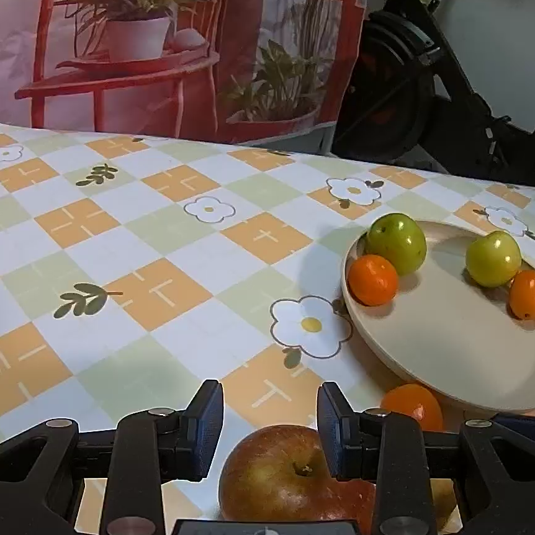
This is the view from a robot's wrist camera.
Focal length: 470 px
Which way does the red apple slide in the picture if it's pulled away from the small orange located at [371, 278], right or left?
A) left B) right
Answer: A)
With the camera turned upside down around its lens axis, which side of the red apple would the small orange located at [371, 278] be on, right or left?
A) right B) left
Answer: B)
If the small orange located at [371, 278] and the red apple swapped places, would the small orange located at [371, 278] end up closer to the camera than it is now?
A) no B) yes
Answer: B)
Hit the beige plate located at [450, 334] sideways toward the nearest side edge of the frame. Which way is that, right or left?
A) right B) left
Answer: A)
Rejecting the object shown lower in the frame, which of the small orange located at [371, 278] or the red apple would be chosen?
A) the small orange B) the red apple
Answer: A)
If the gripper is at the image centre, which way, left or right, must it move in the image to reach the beige plate located at [450, 334]?
A) right B) left
Answer: A)
